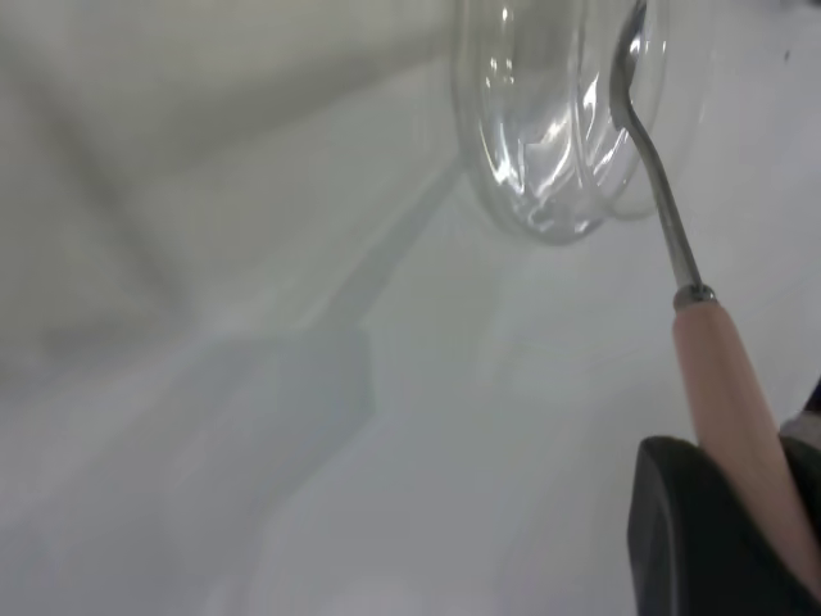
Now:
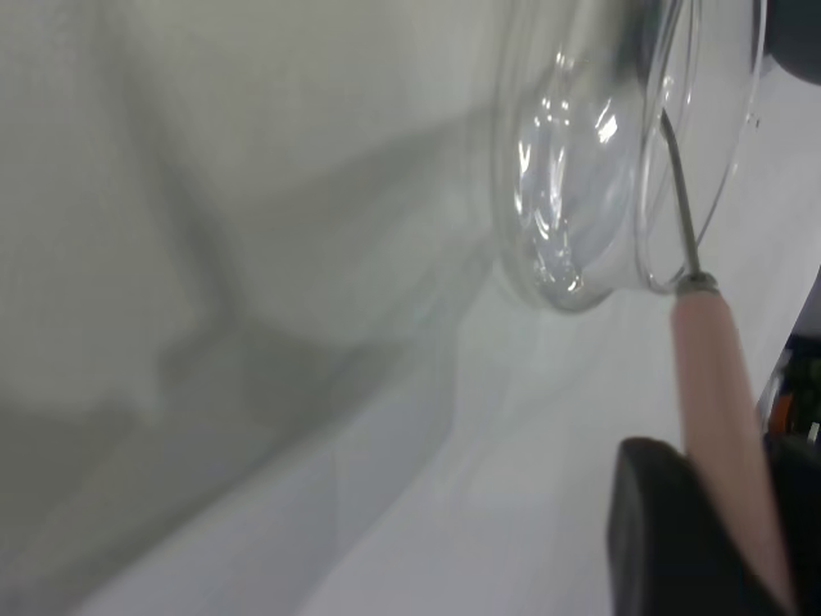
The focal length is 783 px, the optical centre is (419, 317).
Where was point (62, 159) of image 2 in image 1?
[116, 153]
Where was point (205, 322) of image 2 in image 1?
[232, 262]
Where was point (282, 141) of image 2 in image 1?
[277, 125]
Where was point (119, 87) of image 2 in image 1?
[150, 100]
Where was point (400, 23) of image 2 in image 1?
[368, 24]
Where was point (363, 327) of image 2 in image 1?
[366, 265]
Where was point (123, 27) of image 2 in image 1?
[148, 59]
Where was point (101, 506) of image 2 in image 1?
[170, 391]
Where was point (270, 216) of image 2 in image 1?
[274, 182]
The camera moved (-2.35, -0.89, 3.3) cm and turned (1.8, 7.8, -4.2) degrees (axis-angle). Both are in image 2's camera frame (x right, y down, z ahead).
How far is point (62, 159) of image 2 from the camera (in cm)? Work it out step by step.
Match in image 1: (116, 153)
Lens distortion: small
Without the rotation = (116, 153) rotated by (-1.8, -7.8, 4.2) degrees = (2, 142)
Disparity in x = 2 - 62 = -60 px
Pixels from centre = 2 - 419 = -417 px
Depth = (focal length * move right - pixels from centre * move ahead) / disparity = (783 * (-2.35) - (-417) * 3.3) / (-60) = (-1840.05 - (-1376.1)) / (-60) = -463.95 / (-60) = 7.7 cm
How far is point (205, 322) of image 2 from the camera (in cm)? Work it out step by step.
Match in image 1: (232, 262)
Lens distortion: small
Without the rotation = (232, 262) rotated by (-1.8, -7.8, 4.2) degrees = (119, 267)
Disparity in x = 119 - 205 = -86 px
Pixels from centre = 119 - 419 = -300 px
Depth = (focal length * move right - pixels from centre * move ahead) / disparity = (783 * (-2.35) - (-300) * 3.3) / (-86) = (-1840.05 - (-990)) / (-86) = -850.05 / (-86) = 9.9 cm
